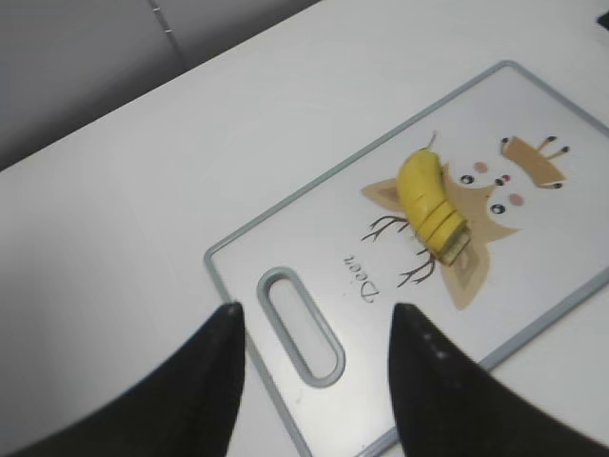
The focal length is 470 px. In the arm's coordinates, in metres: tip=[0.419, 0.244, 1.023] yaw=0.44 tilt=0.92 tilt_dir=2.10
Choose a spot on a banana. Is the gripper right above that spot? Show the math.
Banana: pixel (441, 228)
Spot straight below the gripper: (351, 447)
Offset right in the picture ≈ 0.077 m
Offset up in the picture ≈ 0.152 m
Picture right, in the arm's axes = (cos(yaw), sin(yaw)) = (cos(0.44), sin(0.44)) = (0.905, 0.426)
Picture up, in the arm's axes = (-sin(yaw), cos(yaw)) = (-0.426, 0.905)
Move = offset right · picture right + offset up · picture up = 0.077 · (0.905, 0.426) + 0.152 · (-0.426, 0.905) = (0.005, 0.170) m
Target = tip + move = (0.419, 0.244) + (0.005, 0.170) = (0.424, 0.414) m
Distance to move = √(0.005² + 0.170²) = 0.170 m
Lined up (within 0.02 m)? 0.170 ≥ 0.02, so no
